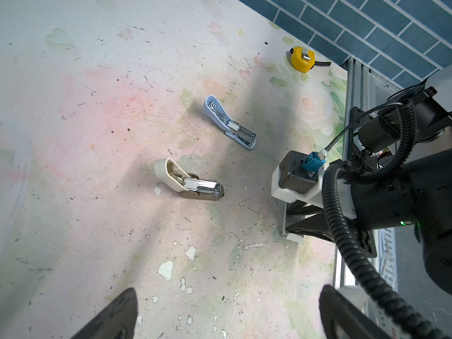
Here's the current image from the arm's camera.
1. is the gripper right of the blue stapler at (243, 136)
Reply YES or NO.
NO.
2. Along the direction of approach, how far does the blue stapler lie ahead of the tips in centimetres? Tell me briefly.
That'd be 27.1 cm.
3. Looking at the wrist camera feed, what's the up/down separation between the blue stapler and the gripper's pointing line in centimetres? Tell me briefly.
Target offset 1.0 cm up.
